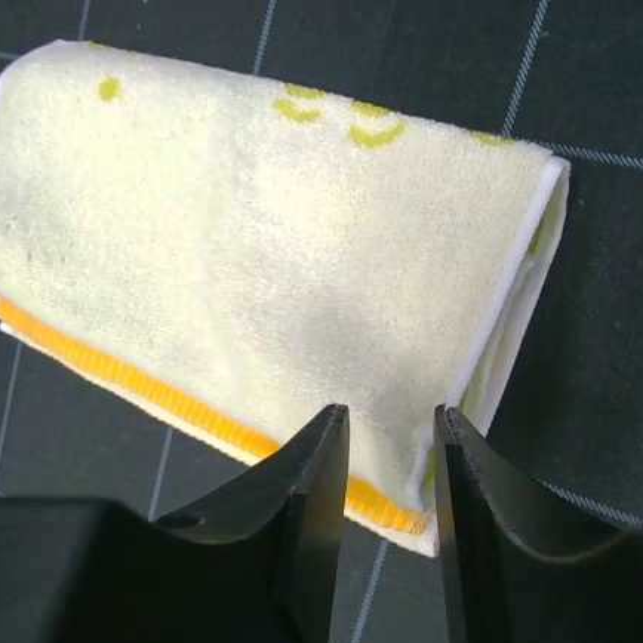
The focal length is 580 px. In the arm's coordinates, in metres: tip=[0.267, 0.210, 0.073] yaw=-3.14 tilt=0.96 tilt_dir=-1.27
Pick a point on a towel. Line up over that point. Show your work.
Towel: pixel (246, 252)
Spot straight below the gripper: (421, 418)
Error right in the image ≈ -0.070 m
Error up in the image ≈ 0.055 m
Image right, in the arm's axes = (cos(yaw), sin(yaw)) = (cos(-3.14), sin(-3.14)) = (-1.000, -0.002)
Image up, in the arm's axes = (-sin(yaw), cos(yaw)) = (0.002, -1.000)
Move = error right × image right + error up × image up = -0.070 × (-1.000, -0.002) + 0.055 × (0.002, -1.000) = (0.070, -0.055) m
Goal = tip + move = (0.267, 0.210) + (0.070, -0.055) = (0.337, 0.155) m
Length of the move = √(0.070² + (-0.055)²) = 0.089 m
Lined up to begin with (within 0.02 m)? 0.089 ≥ 0.02, so no
